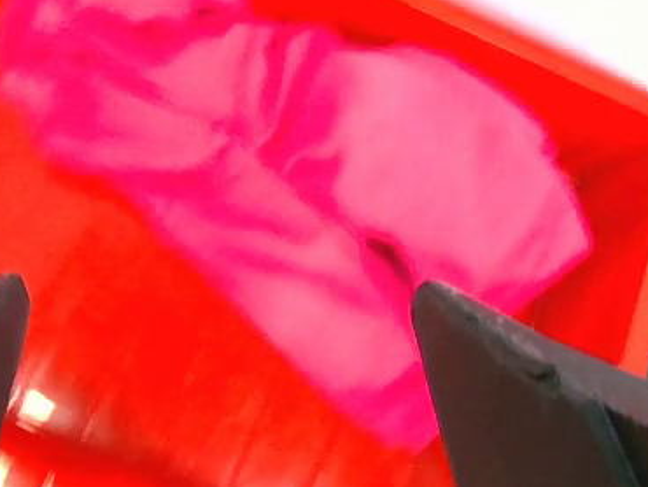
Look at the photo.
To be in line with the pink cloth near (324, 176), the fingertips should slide 48 millimeters right.
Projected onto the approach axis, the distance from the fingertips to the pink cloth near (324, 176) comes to 148 millimeters.
